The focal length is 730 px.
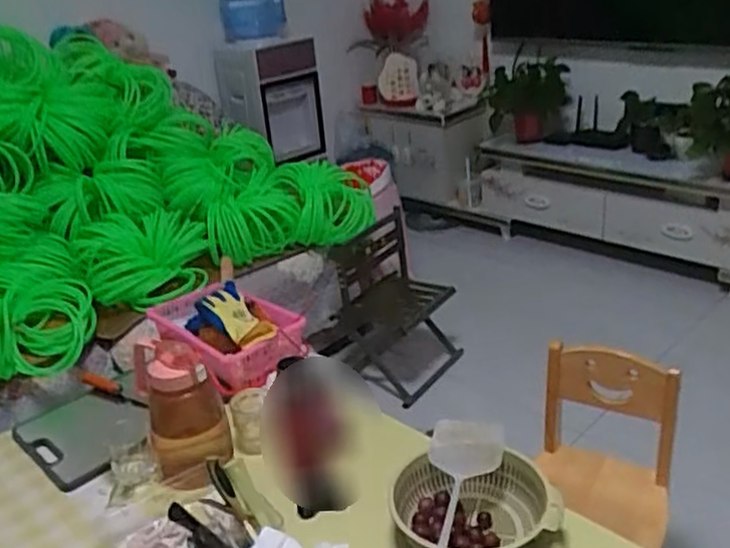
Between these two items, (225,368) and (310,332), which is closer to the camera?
(225,368)

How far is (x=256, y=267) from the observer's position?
1.980m

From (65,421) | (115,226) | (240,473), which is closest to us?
(240,473)

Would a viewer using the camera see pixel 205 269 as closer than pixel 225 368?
No

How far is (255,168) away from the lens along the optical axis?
2.046 metres

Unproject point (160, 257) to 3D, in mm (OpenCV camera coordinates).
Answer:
(-521, -42, 1851)

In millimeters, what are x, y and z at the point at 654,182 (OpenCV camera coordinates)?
(1065, -338, 2693)

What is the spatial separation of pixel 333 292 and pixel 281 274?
17.2 centimetres

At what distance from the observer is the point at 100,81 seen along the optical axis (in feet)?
6.115

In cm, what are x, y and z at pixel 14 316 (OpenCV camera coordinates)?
(-81.9, 10.0, 169.7)

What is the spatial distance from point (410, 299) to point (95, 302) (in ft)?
2.943

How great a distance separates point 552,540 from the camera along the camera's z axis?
3.292 ft

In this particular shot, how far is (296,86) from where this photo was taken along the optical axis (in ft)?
7.985

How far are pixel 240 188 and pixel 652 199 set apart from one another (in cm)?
154.2

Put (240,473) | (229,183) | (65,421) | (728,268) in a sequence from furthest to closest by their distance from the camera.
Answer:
1. (728,268)
2. (229,183)
3. (65,421)
4. (240,473)

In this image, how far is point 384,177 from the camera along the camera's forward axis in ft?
7.866

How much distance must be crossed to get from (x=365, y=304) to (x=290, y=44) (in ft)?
2.913

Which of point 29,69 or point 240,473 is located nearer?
point 240,473

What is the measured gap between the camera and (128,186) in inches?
77.48

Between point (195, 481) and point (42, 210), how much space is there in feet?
3.370

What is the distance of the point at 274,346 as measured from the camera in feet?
4.562

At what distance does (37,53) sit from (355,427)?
1435 millimetres

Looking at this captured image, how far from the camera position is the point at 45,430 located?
53.05 inches
